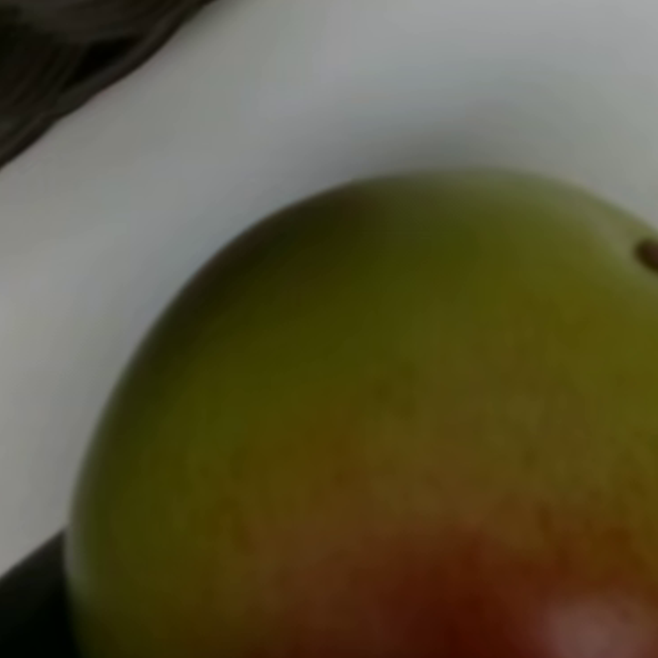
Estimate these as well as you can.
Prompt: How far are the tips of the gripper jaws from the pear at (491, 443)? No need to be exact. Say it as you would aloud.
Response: two inches

